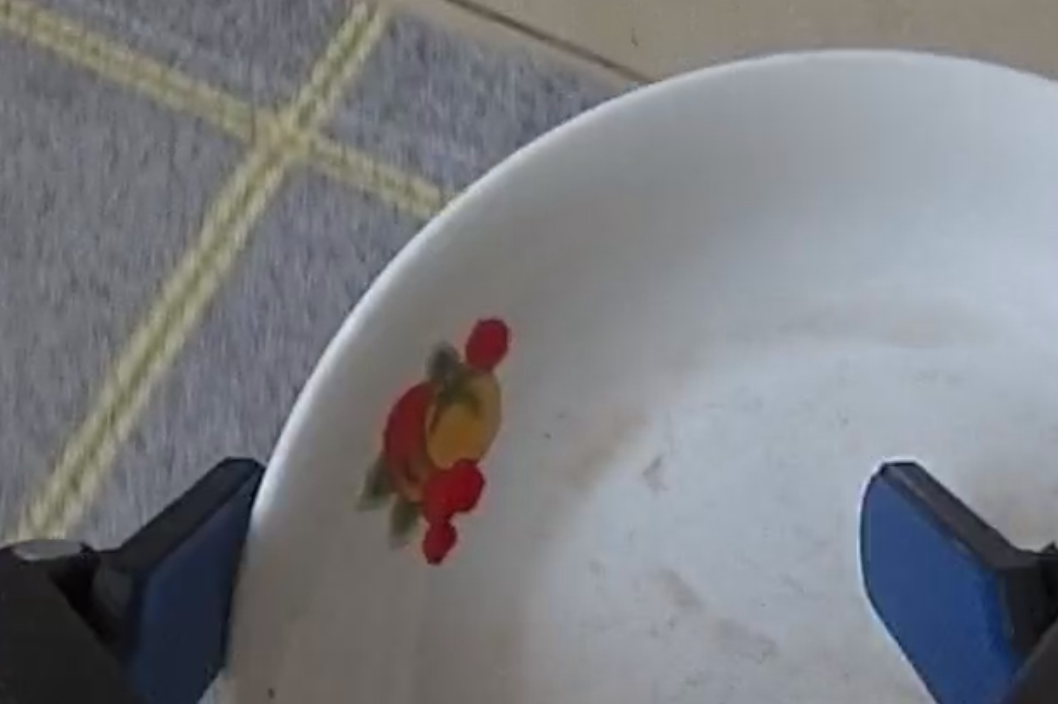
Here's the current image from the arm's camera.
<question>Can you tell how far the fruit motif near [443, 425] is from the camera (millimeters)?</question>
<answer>Roughly 148 mm.</answer>
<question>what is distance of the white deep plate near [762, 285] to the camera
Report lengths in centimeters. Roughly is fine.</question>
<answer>About 17 cm from the camera.</answer>
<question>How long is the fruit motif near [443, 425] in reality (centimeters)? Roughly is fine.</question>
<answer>3 cm end to end.</answer>
